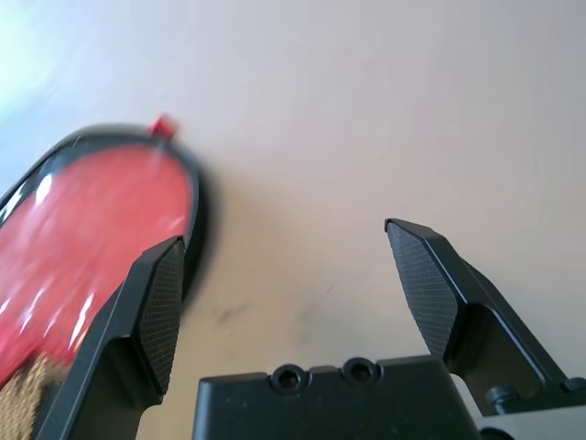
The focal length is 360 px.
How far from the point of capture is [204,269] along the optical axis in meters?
0.25

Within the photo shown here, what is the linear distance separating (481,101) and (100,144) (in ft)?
1.03

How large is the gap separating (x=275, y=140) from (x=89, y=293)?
0.583 feet

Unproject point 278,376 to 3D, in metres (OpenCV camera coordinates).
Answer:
(-0.002, 0.028, 0.065)

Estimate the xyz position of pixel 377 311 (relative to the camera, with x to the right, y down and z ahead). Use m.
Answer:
(0.054, 0.056, 0.219)

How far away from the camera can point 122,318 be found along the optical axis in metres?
0.08

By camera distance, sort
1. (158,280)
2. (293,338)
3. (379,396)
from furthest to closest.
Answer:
1. (293,338)
2. (158,280)
3. (379,396)

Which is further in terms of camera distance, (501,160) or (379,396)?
(501,160)

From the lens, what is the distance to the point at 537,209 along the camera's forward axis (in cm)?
23.0

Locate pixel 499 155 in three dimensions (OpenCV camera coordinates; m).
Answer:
(0.149, -0.045, 0.251)

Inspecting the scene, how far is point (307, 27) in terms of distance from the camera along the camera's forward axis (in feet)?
1.12

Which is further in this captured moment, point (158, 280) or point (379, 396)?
point (158, 280)

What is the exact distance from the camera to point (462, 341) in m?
0.09

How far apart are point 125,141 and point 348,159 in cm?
19.1

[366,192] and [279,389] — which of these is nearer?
[279,389]

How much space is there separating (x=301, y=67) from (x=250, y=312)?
0.22 meters

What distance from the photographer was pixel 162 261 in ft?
0.34

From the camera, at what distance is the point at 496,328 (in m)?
0.08

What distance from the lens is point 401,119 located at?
27.8 cm

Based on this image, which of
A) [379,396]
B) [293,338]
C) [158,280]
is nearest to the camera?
[379,396]

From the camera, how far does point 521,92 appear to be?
10.69 inches

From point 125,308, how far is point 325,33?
32.5 centimetres

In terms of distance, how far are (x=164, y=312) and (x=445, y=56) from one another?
1.003ft
